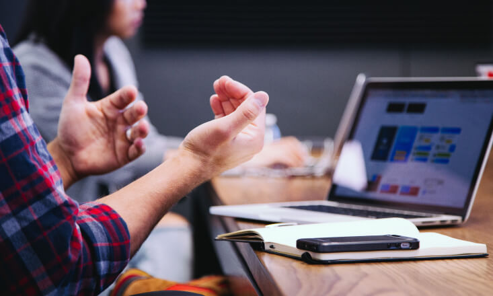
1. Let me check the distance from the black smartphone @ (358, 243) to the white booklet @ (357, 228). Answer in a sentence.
It's about 4.6 cm.
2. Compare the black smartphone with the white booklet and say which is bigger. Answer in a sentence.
The white booklet is bigger in reality.
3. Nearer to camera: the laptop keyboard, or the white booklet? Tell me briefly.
The white booklet, it seems.
